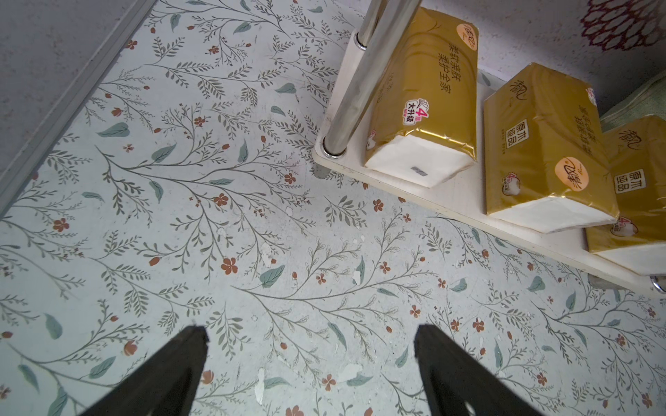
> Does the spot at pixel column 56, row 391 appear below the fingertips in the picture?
Yes.
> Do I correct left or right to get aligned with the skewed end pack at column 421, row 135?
Easy: right.
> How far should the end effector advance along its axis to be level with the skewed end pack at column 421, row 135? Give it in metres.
0.137 m ahead.
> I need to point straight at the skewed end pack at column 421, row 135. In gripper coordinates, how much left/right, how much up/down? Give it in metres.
Go 0.089 m to the right and 0.050 m up.
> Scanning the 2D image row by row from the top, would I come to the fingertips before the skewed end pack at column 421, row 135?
No.
